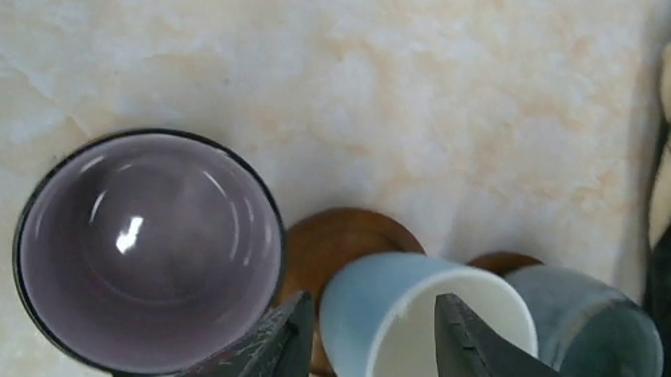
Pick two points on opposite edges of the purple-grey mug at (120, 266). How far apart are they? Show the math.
Physical span ≈ 8.8 cm
Edge pixels: (33, 321), (261, 179)
Span in the image = sqrt((261 - 33)^2 + (321 - 179)^2) = 269 px
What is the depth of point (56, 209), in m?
0.19
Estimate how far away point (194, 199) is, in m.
0.26
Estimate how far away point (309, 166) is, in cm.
29.7
